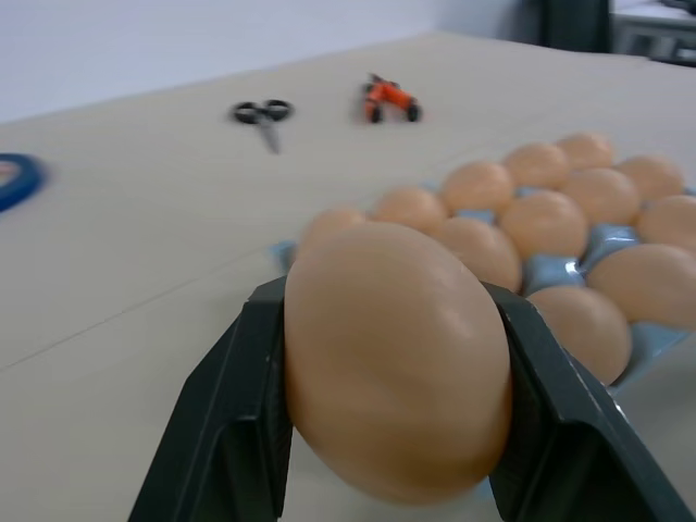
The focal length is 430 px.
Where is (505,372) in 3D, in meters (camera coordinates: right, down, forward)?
(0.024, 0.017, 0.066)

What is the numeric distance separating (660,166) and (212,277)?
227 millimetres

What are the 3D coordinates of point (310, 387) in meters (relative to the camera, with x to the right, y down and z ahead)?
(-0.006, 0.020, 0.067)

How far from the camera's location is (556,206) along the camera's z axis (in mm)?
172

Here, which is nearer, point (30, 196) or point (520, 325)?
point (520, 325)

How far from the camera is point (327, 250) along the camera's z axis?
0.244 feet

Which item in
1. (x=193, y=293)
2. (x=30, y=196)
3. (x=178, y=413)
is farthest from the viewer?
(x=30, y=196)

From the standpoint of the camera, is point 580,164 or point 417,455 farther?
point 580,164

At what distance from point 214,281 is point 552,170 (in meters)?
0.179

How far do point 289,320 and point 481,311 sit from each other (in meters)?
0.031

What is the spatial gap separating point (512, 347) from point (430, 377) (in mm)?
17

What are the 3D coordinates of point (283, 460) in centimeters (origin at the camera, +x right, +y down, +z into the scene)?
(-1.0, 3.1, 6.7)

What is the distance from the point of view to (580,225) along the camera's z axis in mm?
174

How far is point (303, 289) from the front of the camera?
7.1 centimetres

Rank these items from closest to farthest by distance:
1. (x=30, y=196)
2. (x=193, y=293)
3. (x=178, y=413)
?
(x=178, y=413)
(x=193, y=293)
(x=30, y=196)

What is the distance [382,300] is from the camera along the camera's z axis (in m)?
0.066

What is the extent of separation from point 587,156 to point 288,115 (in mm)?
291

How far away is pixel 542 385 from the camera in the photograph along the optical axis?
60 millimetres

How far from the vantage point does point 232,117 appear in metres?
0.429

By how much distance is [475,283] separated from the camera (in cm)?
7.4

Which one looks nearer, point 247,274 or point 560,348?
point 560,348

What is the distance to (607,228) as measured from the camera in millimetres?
182
